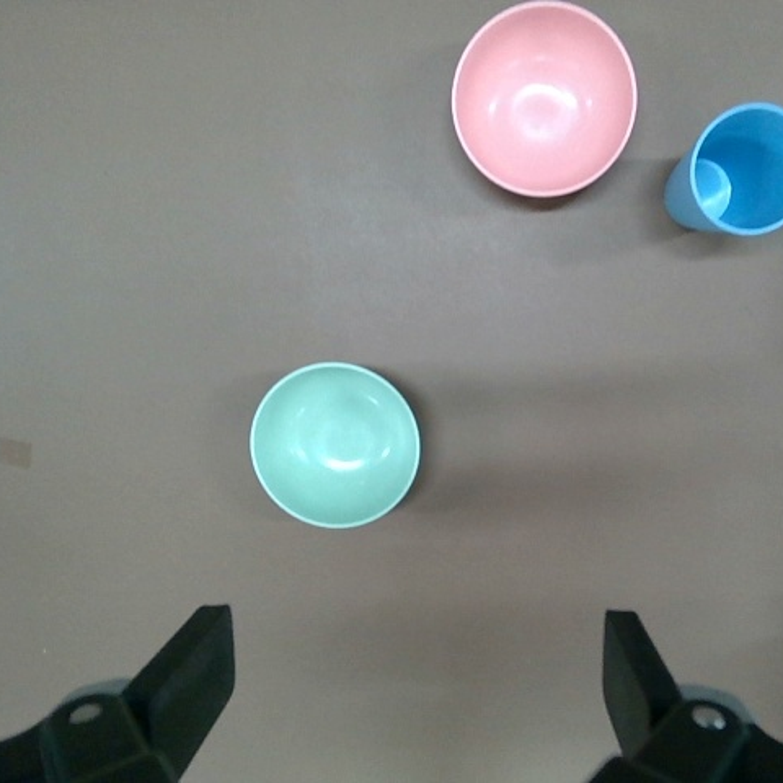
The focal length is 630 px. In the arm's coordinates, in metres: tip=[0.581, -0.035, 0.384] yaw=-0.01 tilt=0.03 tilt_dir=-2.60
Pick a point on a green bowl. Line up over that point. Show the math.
Green bowl: pixel (336, 447)
Going straight down, the gripper lands at: (458, 405)
Offset right in the image ≈ -0.107 m
Offset up in the image ≈ -0.037 m
Image right, in the arm's axes = (cos(yaw), sin(yaw)) = (cos(-0.01), sin(-0.01)) = (1.000, -0.010)
Image up, in the arm's axes = (-sin(yaw), cos(yaw)) = (0.010, 1.000)
Move = offset right · image right + offset up · image up = -0.107 · (1.000, -0.010) + (-0.037) · (0.010, 1.000) = (-0.107, -0.036) m
Target = tip + move = (0.581, -0.035) + (-0.107, -0.036) = (0.474, -0.071) m
Distance to move = √((-0.107)² + (-0.036)²) = 0.113 m
Lined up already (within 0.02 m)? 0.113 ≥ 0.02, so no
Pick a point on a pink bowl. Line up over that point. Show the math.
Pink bowl: pixel (544, 97)
Going straight down, the gripper lands at: (458, 405)
Offset right in the image ≈ 0.071 m
Offset up in the image ≈ 0.248 m
Image right, in the arm's axes = (cos(yaw), sin(yaw)) = (cos(-0.01), sin(-0.01)) = (1.000, -0.010)
Image up, in the arm's axes = (-sin(yaw), cos(yaw)) = (0.010, 1.000)
Move = offset right · image right + offset up · image up = 0.071 · (1.000, -0.010) + 0.248 · (0.010, 1.000) = (0.073, 0.247) m
Target = tip + move = (0.581, -0.035) + (0.073, 0.247) = (0.654, 0.212) m
Distance to move = √(0.073² + 0.247²) = 0.258 m
Lined up already (within 0.02 m)? 0.258 ≥ 0.02, so no
